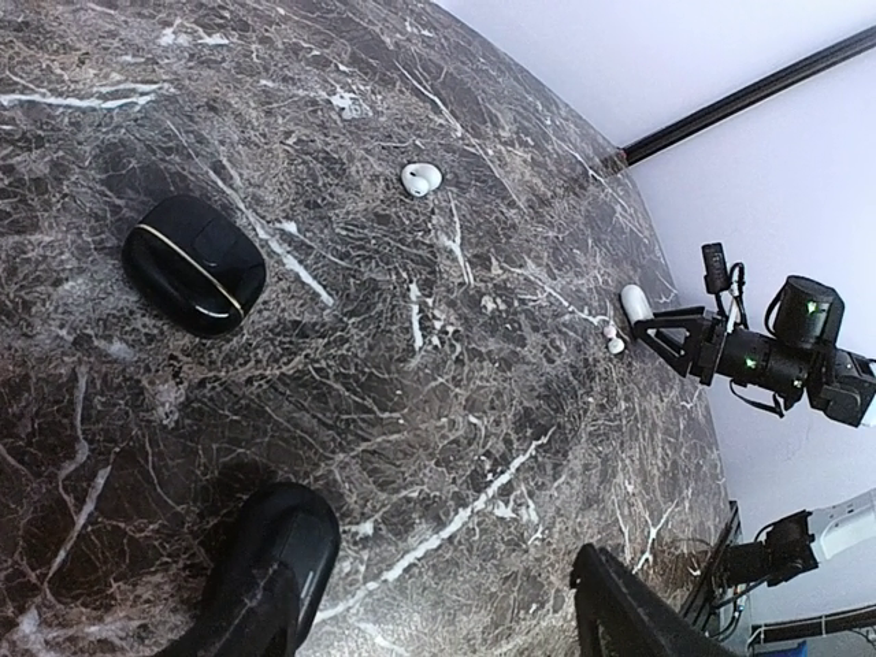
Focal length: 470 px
Move the jaws to point at the white earbud at x=420, y=178: how far each way (inches)? Answer in JSON. Count left and up as positive.
Answer: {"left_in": 0.3, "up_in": 2.3}
How far is the white earbud at x=420, y=178 beyond where the jaws currently end, along the gripper axis (inches)? Answer in JSON.
Answer: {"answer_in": 9.0}
State the distance between the gripper fingertips and the black charging case at x=193, y=263. (Unit: inches) Answer in JSON.
Answer: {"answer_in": 4.9}
